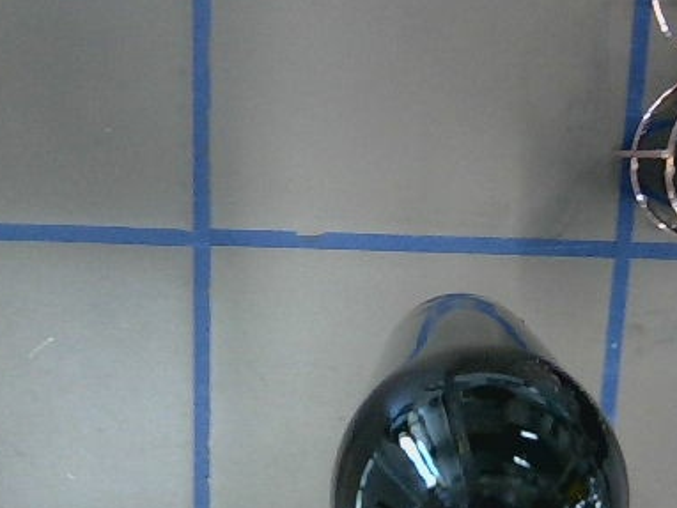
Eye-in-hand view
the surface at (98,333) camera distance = 50 centimeters
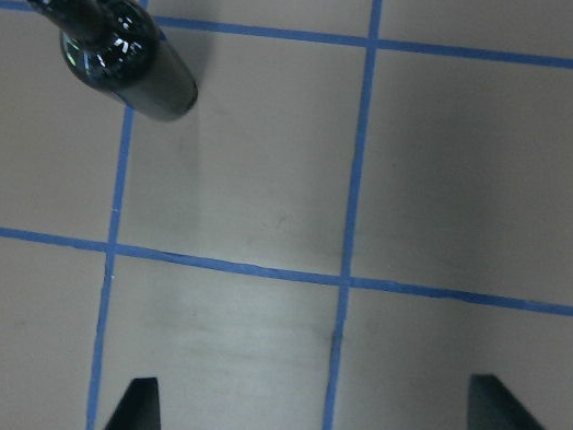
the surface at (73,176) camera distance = 52 centimeters
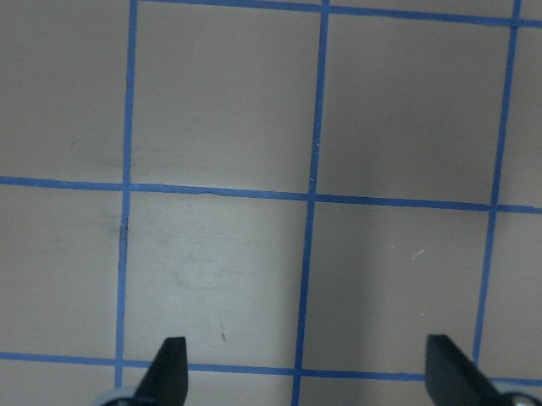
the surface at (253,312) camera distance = 52 centimeters
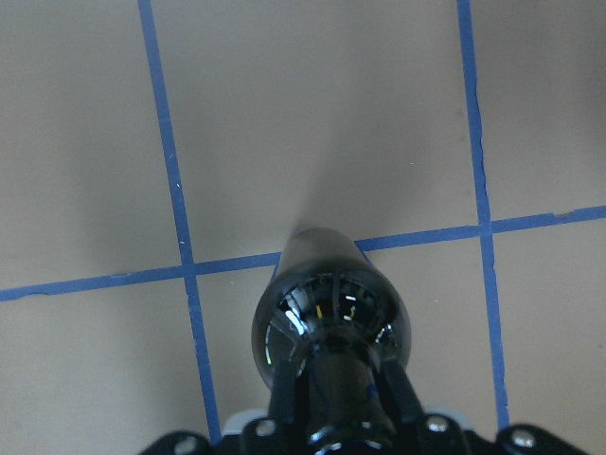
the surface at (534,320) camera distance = 36 centimeters
